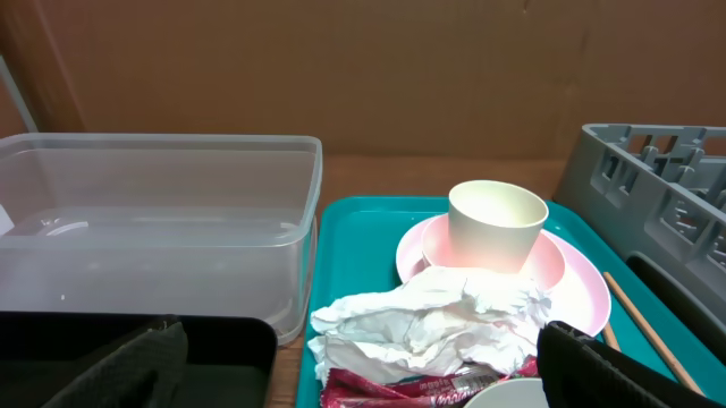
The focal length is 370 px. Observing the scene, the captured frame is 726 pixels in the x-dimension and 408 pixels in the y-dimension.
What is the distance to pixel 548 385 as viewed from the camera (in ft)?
0.298

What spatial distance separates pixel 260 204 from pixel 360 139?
0.807 feet

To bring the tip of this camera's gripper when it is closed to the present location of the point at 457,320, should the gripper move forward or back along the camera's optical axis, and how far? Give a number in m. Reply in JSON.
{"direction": "forward", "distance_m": 0.148}

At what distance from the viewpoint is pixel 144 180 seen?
0.401m

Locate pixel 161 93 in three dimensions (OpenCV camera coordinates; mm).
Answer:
(-327, -181, 591)

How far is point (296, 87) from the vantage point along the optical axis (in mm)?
578

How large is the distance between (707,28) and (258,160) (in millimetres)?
647

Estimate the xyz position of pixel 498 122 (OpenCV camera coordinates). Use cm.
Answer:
(21.8, -13.4, 59.8)

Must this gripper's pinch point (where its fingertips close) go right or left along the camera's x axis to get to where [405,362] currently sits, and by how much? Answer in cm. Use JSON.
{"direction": "right", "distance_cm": 2.7}

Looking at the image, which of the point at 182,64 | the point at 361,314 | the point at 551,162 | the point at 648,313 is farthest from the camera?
the point at 551,162

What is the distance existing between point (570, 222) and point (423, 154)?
0.264 m

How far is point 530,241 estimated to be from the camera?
280 mm

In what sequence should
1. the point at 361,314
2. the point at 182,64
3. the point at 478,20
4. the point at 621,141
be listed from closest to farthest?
the point at 361,314 < the point at 621,141 < the point at 478,20 < the point at 182,64

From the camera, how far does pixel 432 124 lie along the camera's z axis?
601 mm

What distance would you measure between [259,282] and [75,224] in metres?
0.290

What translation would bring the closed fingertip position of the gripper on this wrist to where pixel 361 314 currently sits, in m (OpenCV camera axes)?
(-0.001, 0.043, 0.162)

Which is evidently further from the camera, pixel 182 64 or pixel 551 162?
pixel 551 162

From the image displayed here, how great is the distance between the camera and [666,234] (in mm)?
327

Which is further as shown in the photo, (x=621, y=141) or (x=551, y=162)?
(x=551, y=162)

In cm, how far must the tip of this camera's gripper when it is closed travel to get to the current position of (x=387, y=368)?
15.8

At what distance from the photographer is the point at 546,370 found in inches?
3.63

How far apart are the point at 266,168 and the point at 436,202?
0.208m

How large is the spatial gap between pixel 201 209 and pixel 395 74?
34.1cm

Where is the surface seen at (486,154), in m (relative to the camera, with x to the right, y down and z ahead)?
(0.207, -0.086, 0.627)

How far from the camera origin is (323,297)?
322 mm

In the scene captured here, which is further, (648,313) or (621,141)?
(621,141)

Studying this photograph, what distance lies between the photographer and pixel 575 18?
1.693 feet
